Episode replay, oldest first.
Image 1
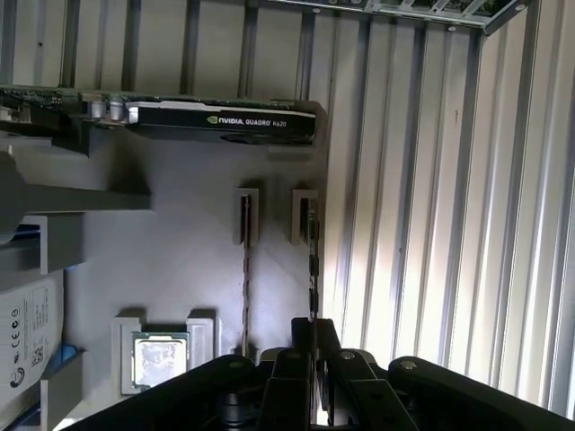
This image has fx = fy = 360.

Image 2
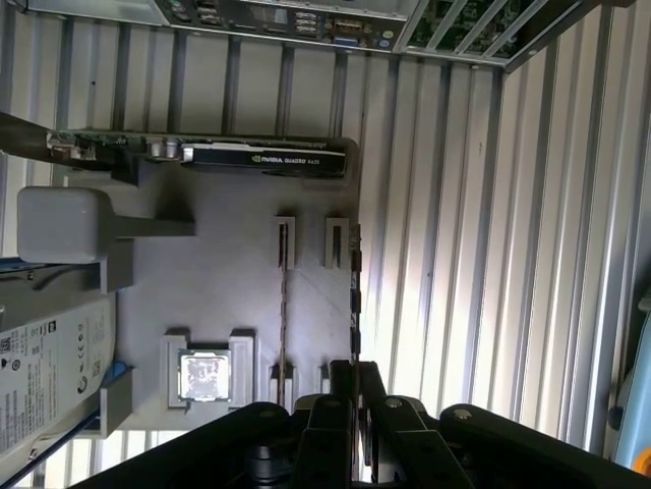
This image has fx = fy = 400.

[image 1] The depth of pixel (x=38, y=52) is two hundred thirty millimetres.
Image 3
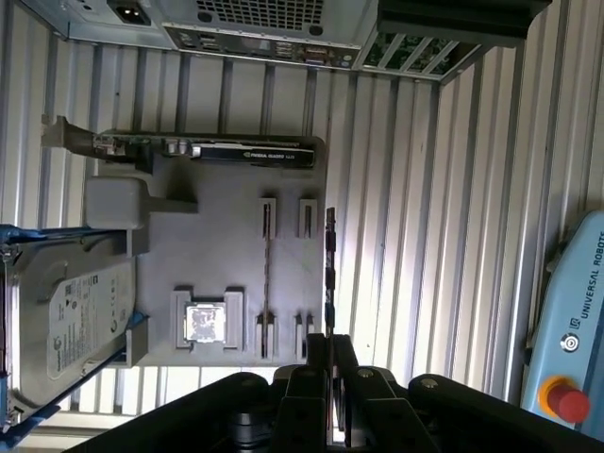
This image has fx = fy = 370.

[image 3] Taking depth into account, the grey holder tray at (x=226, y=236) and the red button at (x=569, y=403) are three hundred thirty millimetres apart.
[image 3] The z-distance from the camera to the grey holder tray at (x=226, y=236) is three hundred forty millimetres.
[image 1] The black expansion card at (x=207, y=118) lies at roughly one hundred sixty-two millimetres from the camera.
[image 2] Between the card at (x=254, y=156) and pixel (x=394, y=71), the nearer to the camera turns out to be the card at (x=254, y=156).
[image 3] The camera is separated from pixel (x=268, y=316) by three hundred forty-five millimetres.
